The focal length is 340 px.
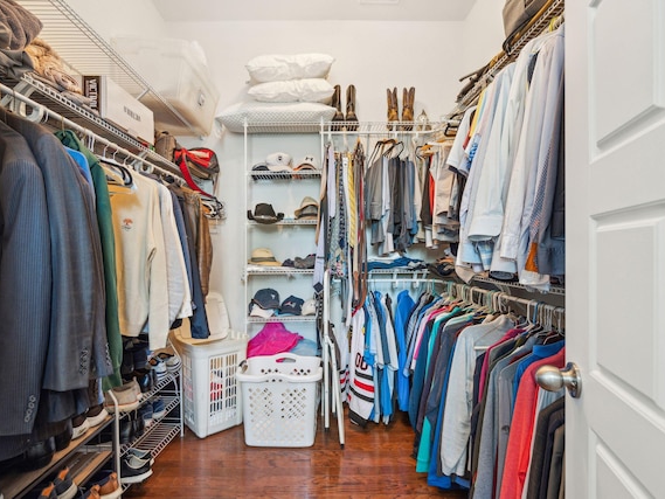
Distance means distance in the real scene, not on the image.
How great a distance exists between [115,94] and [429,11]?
85.3 inches

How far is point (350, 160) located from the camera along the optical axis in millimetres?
2090

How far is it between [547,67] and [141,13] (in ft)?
7.82

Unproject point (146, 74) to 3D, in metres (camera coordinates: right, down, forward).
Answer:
(-0.98, -0.92, 1.74)

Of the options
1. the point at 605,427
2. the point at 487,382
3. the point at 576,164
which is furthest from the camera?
the point at 487,382

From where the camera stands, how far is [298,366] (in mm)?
2059

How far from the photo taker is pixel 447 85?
8.30ft

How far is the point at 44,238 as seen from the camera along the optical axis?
2.41 feet

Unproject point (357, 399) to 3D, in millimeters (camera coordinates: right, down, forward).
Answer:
(143, 890, 2010)

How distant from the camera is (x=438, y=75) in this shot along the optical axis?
8.29 feet

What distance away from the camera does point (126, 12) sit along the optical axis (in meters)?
1.96

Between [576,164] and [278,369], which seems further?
[278,369]

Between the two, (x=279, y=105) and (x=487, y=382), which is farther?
(x=279, y=105)

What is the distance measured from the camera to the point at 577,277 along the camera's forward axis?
66cm

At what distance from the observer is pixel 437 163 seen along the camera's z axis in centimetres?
181

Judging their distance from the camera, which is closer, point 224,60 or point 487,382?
point 487,382

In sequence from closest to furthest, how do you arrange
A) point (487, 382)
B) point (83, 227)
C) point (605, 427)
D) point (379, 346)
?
point (605, 427), point (83, 227), point (487, 382), point (379, 346)

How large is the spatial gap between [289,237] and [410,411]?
139 centimetres

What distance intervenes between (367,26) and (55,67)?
2.08 m

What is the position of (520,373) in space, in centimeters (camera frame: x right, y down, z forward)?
(57, 38, 104)

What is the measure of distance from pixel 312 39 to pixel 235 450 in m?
2.75

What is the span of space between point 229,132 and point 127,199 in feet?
4.57

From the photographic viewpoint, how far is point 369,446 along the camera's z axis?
1.86 metres
